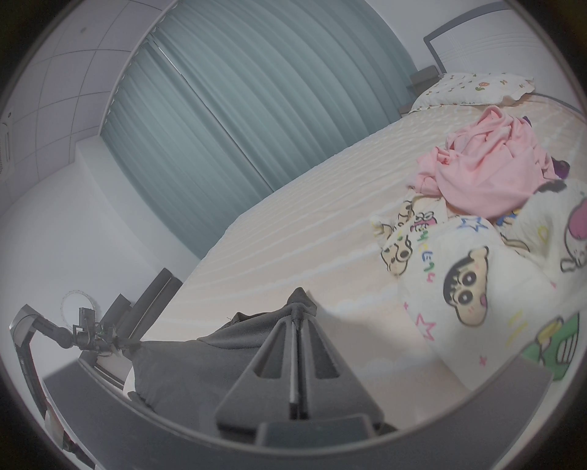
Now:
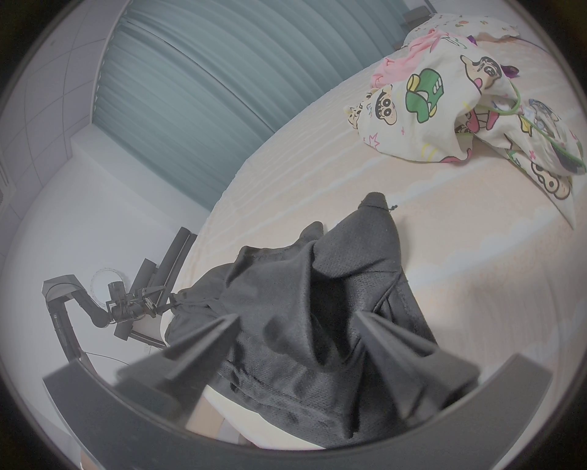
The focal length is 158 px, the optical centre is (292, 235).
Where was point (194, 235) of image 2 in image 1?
[177, 280]
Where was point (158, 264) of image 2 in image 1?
[132, 303]
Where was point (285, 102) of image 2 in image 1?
[287, 161]
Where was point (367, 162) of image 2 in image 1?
[404, 356]
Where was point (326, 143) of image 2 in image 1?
[336, 260]
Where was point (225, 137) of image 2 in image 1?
[223, 187]
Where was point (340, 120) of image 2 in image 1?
[354, 217]
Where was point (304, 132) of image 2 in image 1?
[305, 215]
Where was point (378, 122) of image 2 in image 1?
[443, 306]
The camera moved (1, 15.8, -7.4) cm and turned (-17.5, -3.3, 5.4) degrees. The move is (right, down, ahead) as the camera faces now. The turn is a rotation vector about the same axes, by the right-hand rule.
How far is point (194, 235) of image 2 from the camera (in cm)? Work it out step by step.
Match in image 1: (177, 280)
Lens distortion: too large to triangulate
Depth ≈ 205.9 cm
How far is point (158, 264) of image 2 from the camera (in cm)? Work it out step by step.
Match in image 1: (132, 303)
Lens distortion: too large to triangulate
Depth ≈ 169.6 cm
